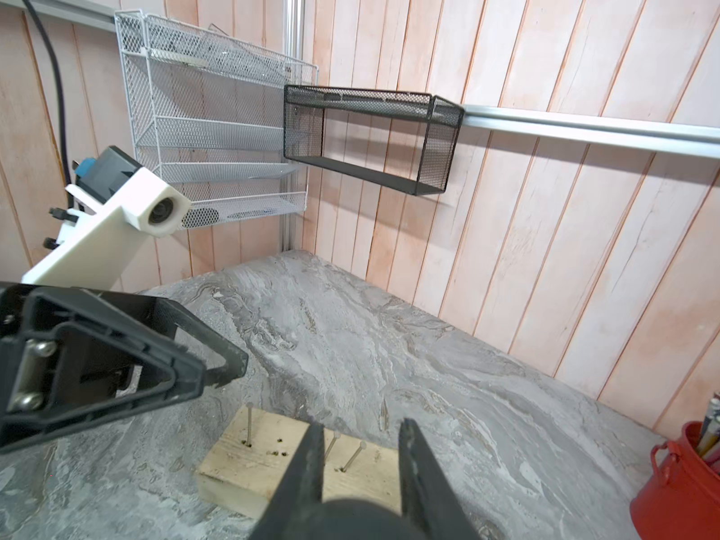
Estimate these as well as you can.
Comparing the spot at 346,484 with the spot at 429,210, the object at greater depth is the spot at 429,210.
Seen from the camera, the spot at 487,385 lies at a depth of 0.50 meters.
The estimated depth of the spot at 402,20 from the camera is 0.57 meters.
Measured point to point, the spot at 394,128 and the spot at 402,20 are 0.18 meters apart.
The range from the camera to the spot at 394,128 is 0.63 meters.
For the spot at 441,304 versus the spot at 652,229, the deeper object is the spot at 441,304.
